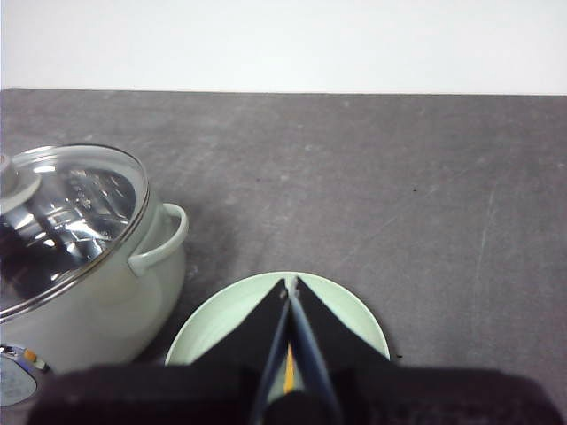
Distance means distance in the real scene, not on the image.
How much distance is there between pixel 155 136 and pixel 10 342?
503mm

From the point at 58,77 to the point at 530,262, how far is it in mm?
1026

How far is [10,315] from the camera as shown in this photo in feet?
0.91

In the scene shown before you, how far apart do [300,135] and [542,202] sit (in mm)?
366

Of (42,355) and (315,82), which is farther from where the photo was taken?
(315,82)

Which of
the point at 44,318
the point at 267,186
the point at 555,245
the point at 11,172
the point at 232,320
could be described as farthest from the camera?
the point at 267,186

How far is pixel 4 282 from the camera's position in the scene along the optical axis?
423 mm

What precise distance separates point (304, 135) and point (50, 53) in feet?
2.14

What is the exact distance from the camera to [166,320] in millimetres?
398

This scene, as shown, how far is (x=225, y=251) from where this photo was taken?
49.7cm

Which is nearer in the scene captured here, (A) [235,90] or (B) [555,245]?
(B) [555,245]

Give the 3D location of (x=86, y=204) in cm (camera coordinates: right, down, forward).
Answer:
(-23.2, -0.8, 45.6)

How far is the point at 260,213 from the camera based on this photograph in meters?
0.54

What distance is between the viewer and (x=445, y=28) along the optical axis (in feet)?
2.18

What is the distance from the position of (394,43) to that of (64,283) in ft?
2.09

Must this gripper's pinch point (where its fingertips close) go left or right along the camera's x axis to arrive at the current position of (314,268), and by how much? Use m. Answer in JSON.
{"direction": "right", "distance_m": 0.027}

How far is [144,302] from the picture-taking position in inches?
14.22

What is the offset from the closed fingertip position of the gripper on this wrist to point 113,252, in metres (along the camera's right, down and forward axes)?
(-0.142, 0.008, 0.189)

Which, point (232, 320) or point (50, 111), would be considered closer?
point (232, 320)

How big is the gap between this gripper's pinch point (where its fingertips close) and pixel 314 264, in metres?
0.34

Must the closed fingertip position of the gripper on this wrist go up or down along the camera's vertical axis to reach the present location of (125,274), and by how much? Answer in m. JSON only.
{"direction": "down", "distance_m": 0.027}

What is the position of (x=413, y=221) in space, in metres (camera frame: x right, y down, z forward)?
(0.152, 0.013, 0.497)

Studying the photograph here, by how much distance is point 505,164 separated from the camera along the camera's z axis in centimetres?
55.9

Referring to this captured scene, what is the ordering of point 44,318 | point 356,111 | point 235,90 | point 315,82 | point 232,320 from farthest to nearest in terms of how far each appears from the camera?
point 235,90 → point 315,82 → point 356,111 → point 232,320 → point 44,318

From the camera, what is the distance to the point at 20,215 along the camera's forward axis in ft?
1.39

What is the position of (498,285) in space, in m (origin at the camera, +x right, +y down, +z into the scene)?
(0.214, 0.077, 0.415)

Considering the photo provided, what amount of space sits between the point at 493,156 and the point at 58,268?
58.5 cm
